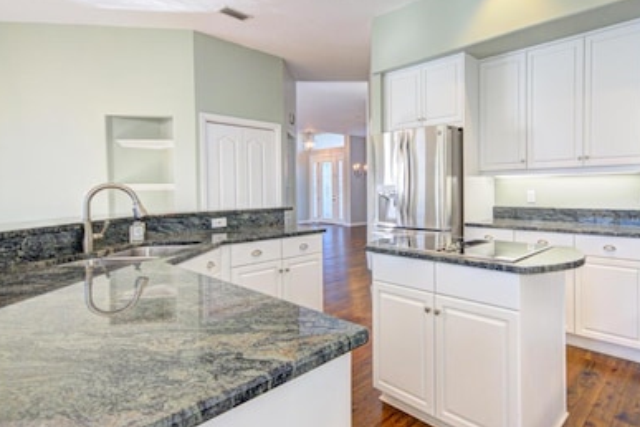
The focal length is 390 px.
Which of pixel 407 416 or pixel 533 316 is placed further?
pixel 407 416

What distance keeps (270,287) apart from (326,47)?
8.95 ft

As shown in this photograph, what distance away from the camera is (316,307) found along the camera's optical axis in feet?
11.0

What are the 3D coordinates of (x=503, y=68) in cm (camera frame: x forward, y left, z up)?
(295, -153, 120)

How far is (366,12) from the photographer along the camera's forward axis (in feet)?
11.1

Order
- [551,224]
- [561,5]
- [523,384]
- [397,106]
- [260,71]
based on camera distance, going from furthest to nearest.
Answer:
[260,71], [397,106], [551,224], [561,5], [523,384]

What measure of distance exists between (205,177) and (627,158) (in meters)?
3.69

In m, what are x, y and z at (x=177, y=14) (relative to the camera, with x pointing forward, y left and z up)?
(3.60, 1.19, 1.75)

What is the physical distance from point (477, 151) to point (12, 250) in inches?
117

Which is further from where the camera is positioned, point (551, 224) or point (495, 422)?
point (551, 224)

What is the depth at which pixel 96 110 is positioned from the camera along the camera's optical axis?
405 centimetres

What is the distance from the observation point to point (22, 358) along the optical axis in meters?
0.90

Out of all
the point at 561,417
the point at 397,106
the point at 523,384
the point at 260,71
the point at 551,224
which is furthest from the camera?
the point at 260,71

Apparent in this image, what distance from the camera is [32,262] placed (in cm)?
216

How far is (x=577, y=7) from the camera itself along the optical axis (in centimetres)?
213

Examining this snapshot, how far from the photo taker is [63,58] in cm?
402

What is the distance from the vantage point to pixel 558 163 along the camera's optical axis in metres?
2.69

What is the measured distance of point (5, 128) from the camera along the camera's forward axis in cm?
406

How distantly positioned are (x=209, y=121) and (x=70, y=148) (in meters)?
1.22

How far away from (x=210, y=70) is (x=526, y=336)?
150 inches

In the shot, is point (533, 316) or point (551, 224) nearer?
point (533, 316)

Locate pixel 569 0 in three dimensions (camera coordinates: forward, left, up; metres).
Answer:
(2.16, -1.59, 1.36)

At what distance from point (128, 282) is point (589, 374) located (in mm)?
2533
